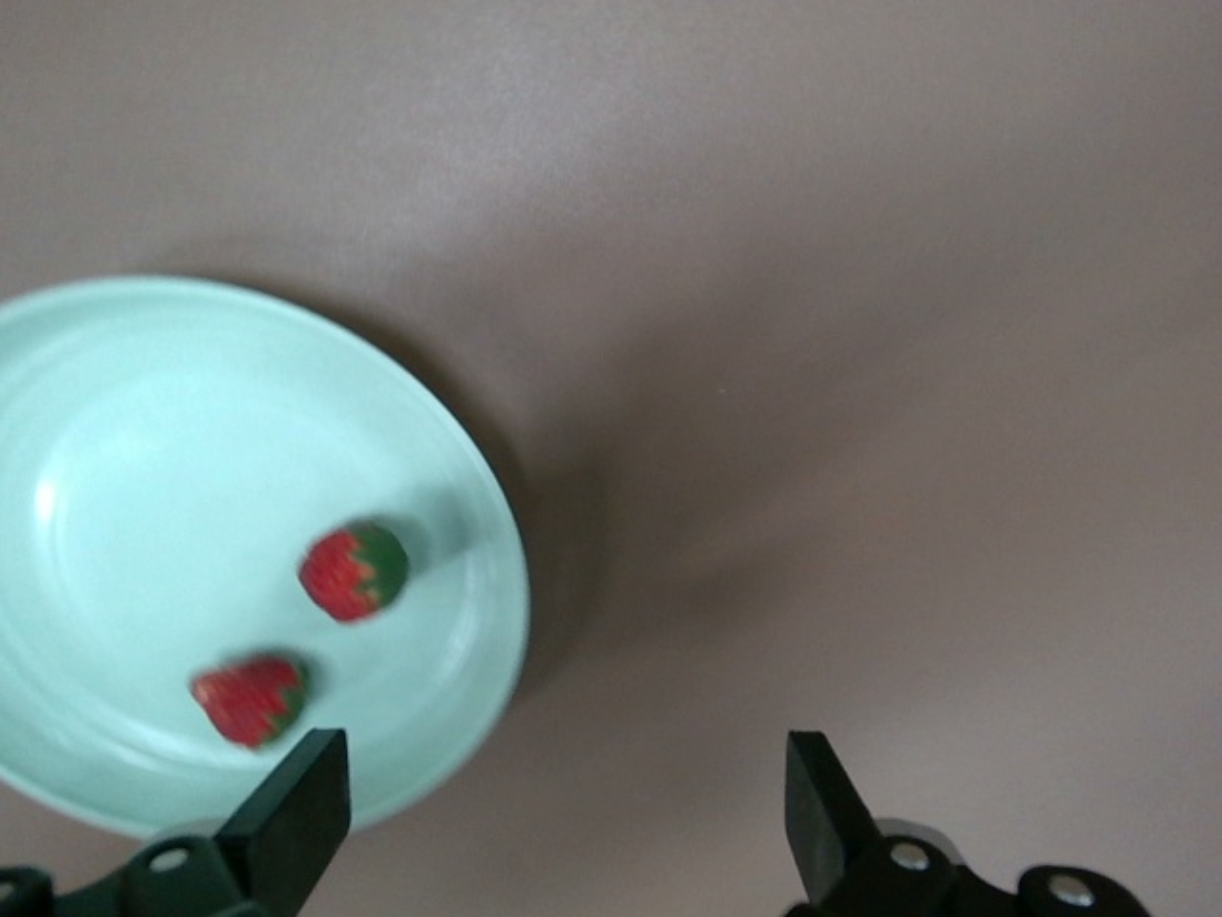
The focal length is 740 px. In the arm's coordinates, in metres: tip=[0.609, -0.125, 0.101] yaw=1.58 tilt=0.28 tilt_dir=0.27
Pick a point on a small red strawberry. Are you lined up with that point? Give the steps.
Small red strawberry: at (354, 572)
Where the gripper would land: (564, 541)
Offset right in the picture ≈ -0.065 m
Offset up in the picture ≈ 0.007 m (measured in the arm's xy plane; from this camera angle, the point appears below the landing spot)
Picture right, in the arm's axes = (cos(yaw), sin(yaw)) = (cos(1.58), sin(1.58)) = (-0.009, 1.000)
Picture up, in the arm's axes = (-sin(yaw), cos(yaw)) = (-1.000, -0.009)
Move = offset right · picture right + offset up · picture up = -0.065 · (-0.009, 1.000) + 0.007 · (-1.000, -0.009) = (-0.006, -0.065) m
New position = tip + move = (0.609, -0.125) + (-0.006, -0.065) = (0.603, -0.190) m
Length of the move = √((-0.006)² + (-0.065)²) = 0.065 m
Lined up (within 0.02 m)? 0.065 ≥ 0.02, so no
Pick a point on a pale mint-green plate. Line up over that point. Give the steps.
Pale mint-green plate: at (193, 425)
Where the gripper would land: (564, 541)
Offset right in the picture ≈ -0.116 m
Offset up in the picture ≈ 0.049 m
Picture right, in the arm's axes = (cos(yaw), sin(yaw)) = (cos(1.58), sin(1.58)) = (-0.009, 1.000)
Picture up, in the arm's axes = (-sin(yaw), cos(yaw)) = (-1.000, -0.009)
Move = offset right · picture right + offset up · picture up = -0.116 · (-0.009, 1.000) + 0.049 · (-1.000, -0.009) = (-0.048, -0.116) m
New position = tip + move = (0.609, -0.125) + (-0.048, -0.116) = (0.561, -0.241) m
Length of the move = √((-0.048)² + (-0.116)²) = 0.126 m
Lined up before the move (within 0.02 m)? 0.126 ≥ 0.02, so no
